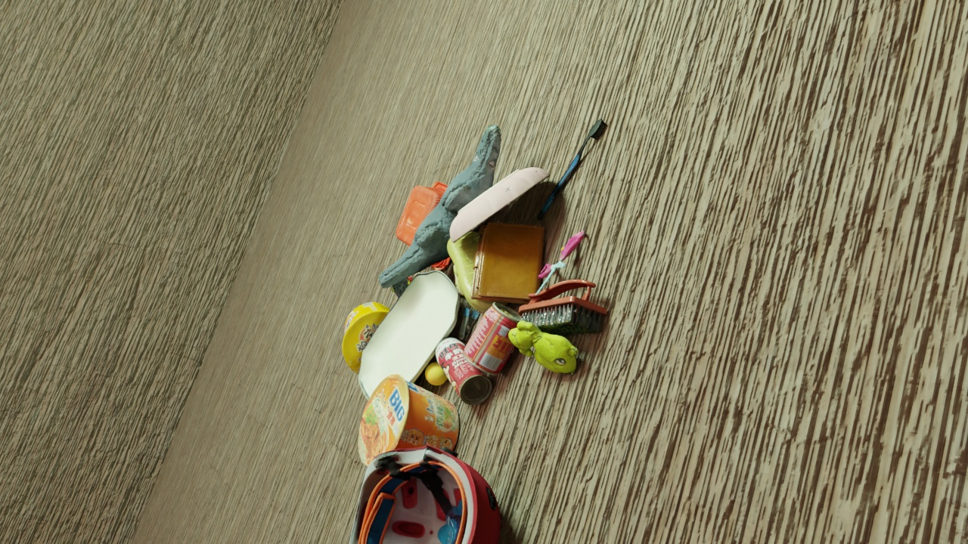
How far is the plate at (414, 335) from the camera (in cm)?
123.7
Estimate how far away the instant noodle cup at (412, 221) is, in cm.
139.4
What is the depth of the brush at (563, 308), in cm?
96.2
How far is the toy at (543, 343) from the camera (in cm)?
94.0
